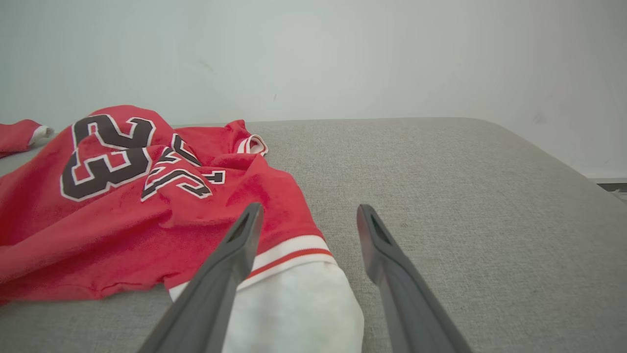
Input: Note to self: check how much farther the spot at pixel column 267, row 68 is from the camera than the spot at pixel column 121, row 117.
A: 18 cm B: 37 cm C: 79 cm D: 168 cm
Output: B
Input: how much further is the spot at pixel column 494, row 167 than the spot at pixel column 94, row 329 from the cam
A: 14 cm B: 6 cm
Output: A
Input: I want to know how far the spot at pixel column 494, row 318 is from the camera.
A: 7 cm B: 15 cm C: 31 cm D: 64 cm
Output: B
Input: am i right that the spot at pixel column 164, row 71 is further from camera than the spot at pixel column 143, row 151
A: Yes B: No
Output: A
